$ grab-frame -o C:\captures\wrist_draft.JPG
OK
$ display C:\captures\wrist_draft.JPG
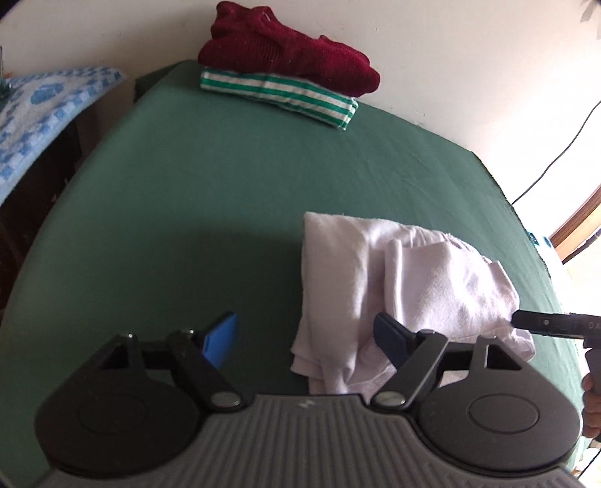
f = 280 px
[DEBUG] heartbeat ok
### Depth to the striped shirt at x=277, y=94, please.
Approximately 378 mm.

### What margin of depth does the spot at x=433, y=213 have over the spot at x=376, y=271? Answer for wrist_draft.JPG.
Close to 205 mm.

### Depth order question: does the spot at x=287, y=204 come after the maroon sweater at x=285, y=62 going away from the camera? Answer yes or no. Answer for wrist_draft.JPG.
No

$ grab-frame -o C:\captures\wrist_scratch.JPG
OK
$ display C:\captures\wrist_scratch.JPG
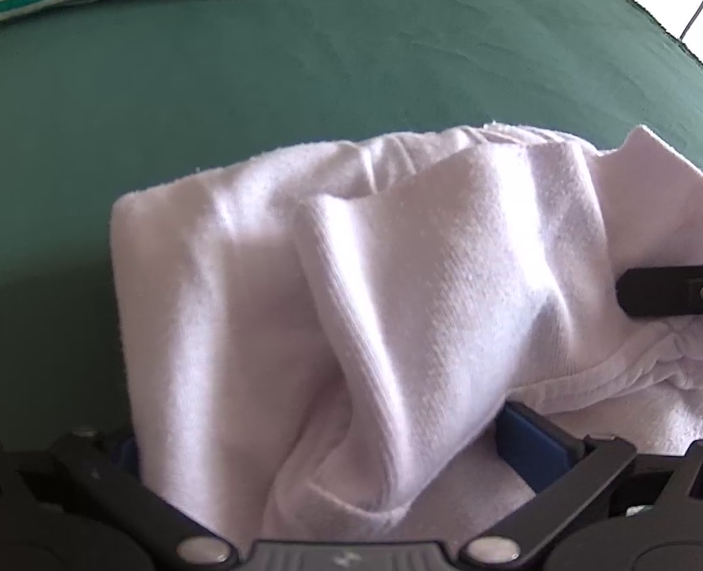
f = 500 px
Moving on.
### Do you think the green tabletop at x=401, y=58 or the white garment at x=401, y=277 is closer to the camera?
Looks like the white garment.

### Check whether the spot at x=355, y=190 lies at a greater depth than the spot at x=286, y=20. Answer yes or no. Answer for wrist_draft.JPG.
No

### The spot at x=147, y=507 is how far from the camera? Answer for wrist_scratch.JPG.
Approximately 72 mm.

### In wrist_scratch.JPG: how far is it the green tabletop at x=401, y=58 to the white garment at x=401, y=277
Close to 243 mm.

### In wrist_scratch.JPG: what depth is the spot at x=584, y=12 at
457 mm or so.

